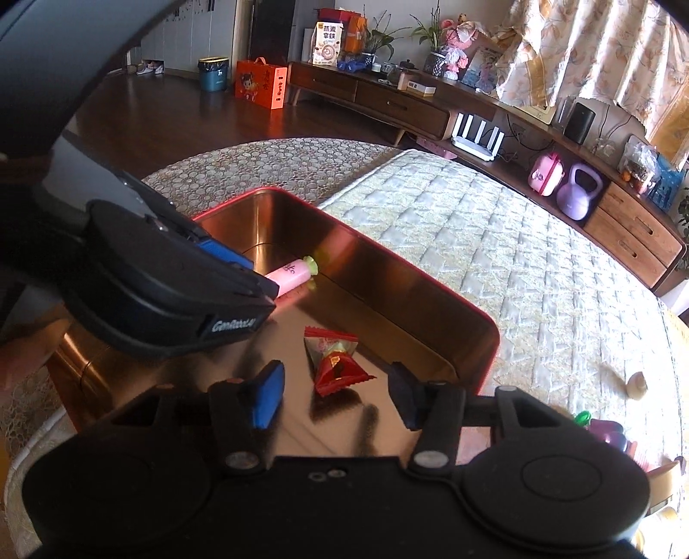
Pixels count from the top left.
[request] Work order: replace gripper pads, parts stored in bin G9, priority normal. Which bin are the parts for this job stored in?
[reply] The parts are stored in bin G9.
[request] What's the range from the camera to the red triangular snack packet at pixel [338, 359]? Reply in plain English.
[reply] Its depth is about 0.167 meters.
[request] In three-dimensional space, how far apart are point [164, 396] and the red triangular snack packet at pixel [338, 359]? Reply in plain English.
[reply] Close to 0.102 meters.
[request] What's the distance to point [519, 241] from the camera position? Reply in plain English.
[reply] Estimated at 0.340 meters.
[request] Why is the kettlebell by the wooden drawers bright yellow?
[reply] The kettlebell is actually light purple, not yellow.
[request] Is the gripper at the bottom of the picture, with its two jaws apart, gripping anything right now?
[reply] No, nothing between its jaws
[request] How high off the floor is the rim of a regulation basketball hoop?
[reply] 10 feet, about 3.05 metres
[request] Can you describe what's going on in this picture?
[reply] Two black robotic grippers are at a copper-coloured tin with a red rim, which has a small red packet and a pink item in it. The tin is on a surface with a pale patterned cover. Behind it is a living space with a long wooden cabinet, plants, a white router and floral curtains.
